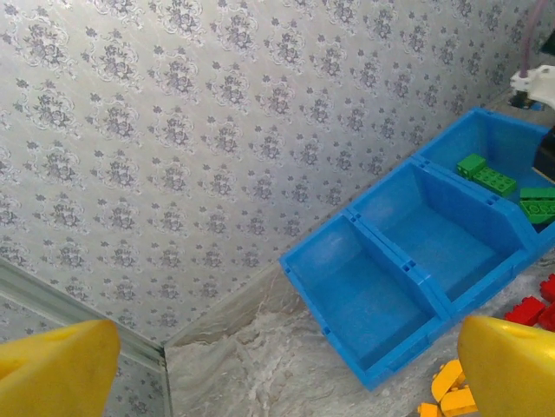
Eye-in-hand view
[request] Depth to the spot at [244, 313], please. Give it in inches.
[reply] Approximately 28.2 in
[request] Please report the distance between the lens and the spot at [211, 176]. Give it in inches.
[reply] Approximately 24.8 in
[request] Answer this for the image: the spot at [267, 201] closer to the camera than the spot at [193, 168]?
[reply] No
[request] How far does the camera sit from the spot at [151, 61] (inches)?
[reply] Approximately 19.7 in
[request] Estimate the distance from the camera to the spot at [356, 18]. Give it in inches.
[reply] Approximately 22.9 in
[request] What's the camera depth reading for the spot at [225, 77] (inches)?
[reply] Approximately 21.7 in
